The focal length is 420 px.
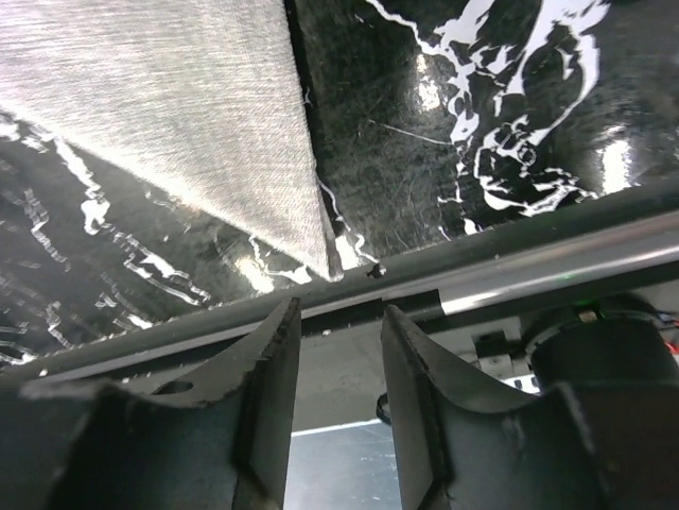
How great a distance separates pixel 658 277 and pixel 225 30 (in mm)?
215

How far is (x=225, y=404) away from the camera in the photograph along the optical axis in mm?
65

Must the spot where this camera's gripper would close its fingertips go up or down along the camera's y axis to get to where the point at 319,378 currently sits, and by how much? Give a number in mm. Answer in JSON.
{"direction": "down", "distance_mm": 60}

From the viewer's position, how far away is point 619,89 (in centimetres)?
13.7

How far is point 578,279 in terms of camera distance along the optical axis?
8.12 inches

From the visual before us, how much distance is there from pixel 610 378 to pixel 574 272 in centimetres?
5.1

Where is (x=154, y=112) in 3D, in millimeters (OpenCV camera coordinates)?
(-67, -52, 145)

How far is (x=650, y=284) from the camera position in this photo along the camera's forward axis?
196 mm

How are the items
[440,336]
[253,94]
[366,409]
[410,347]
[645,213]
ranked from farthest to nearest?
[366,409] > [440,336] > [645,213] > [253,94] > [410,347]

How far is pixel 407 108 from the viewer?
0.14 metres

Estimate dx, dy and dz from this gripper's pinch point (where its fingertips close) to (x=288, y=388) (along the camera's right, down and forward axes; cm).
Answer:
(-1.4, 1.8, -2.9)

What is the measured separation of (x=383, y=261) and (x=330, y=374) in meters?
0.10

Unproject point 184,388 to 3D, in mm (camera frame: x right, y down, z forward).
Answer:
(-29, 23, 75)

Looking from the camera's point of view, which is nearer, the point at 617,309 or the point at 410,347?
the point at 410,347

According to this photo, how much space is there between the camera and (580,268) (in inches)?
7.92

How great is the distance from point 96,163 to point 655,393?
183mm

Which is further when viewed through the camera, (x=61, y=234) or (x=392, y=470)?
(x=392, y=470)

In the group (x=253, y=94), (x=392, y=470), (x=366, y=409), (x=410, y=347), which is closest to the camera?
(x=410, y=347)

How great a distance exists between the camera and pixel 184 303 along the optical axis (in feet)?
0.74

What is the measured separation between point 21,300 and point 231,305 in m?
0.12

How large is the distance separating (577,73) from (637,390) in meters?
0.13

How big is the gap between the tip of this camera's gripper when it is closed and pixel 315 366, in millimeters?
130

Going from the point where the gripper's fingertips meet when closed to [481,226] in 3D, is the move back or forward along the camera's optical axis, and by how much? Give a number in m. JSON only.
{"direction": "forward", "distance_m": 0.032}

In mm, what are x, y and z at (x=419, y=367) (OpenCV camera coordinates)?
(16, 23, 90)

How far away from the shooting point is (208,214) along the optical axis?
0.590 ft

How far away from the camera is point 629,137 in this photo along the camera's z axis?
0.492 ft

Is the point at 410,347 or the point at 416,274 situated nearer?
the point at 410,347
